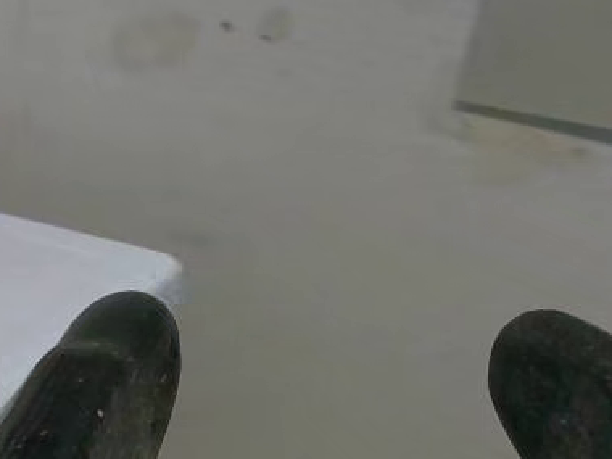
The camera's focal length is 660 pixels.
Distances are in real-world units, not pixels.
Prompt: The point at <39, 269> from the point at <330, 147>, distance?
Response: 230 millimetres

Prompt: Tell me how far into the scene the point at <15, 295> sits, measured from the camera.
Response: 372 millimetres

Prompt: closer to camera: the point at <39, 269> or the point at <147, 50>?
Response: the point at <39, 269>

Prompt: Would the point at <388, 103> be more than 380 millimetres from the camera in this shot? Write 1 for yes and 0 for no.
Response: 1

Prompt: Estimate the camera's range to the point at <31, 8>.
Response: 562 millimetres

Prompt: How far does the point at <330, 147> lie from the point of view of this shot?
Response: 510 millimetres

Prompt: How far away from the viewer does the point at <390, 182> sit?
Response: 502 millimetres

